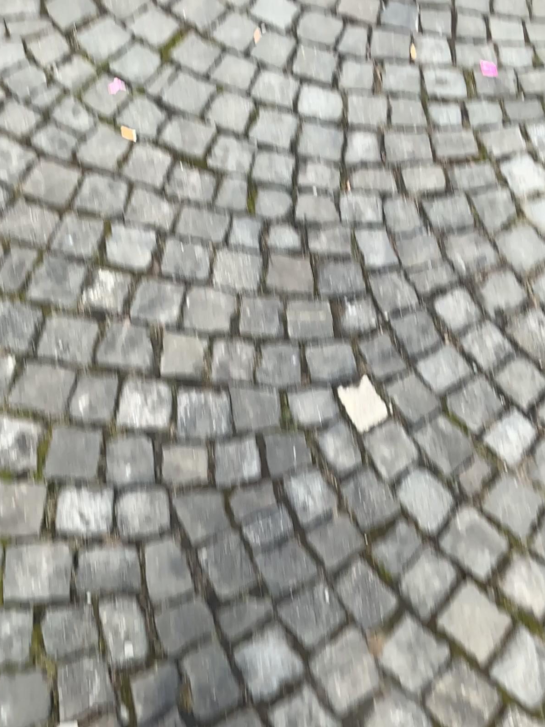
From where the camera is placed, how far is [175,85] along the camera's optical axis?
163 cm

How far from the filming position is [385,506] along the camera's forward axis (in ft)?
4.28

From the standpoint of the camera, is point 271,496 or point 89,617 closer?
point 89,617

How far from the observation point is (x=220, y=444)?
4.32 ft

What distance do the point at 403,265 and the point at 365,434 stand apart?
1.27ft

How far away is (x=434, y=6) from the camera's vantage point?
182 centimetres

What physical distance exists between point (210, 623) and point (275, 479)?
10.3 inches

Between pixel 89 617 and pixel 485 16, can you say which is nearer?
pixel 89 617

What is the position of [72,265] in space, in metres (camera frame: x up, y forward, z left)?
(0.19, 1.43, 0.39)

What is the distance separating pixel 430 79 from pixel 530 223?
1.44 ft

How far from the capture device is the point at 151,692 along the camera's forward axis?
1144 millimetres

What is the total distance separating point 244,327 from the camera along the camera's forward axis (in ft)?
4.64

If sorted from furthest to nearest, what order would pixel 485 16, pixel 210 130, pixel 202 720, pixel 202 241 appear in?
pixel 485 16 > pixel 210 130 > pixel 202 241 > pixel 202 720

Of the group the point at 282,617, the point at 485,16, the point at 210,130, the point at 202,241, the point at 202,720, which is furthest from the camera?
the point at 485,16

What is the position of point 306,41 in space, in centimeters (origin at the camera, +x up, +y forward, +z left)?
(78, 173, -8)

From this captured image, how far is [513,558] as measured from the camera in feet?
4.24

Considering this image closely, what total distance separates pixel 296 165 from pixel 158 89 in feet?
1.19

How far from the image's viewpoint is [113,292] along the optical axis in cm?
142

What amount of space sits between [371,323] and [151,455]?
500 mm

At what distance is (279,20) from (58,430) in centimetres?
112

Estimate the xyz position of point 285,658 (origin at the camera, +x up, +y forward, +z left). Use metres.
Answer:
(-0.47, 1.19, -0.02)

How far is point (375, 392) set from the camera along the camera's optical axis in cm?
139

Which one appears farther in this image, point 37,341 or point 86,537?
point 37,341
